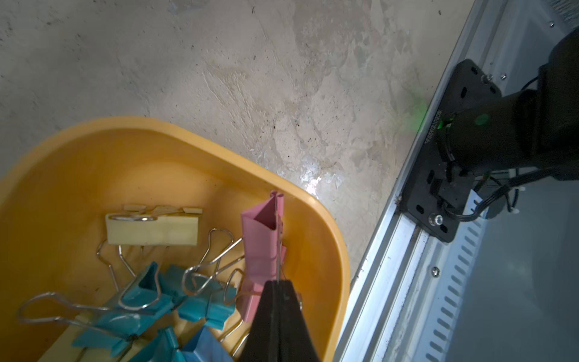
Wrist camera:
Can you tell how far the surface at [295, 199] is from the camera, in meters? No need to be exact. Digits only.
0.11
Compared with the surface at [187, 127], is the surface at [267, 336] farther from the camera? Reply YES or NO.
NO
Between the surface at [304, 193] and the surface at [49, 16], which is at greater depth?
surface at [49, 16]
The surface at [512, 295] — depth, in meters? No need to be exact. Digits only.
0.24
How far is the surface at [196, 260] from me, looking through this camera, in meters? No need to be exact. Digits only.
0.15
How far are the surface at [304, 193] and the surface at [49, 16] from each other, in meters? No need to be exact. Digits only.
0.20
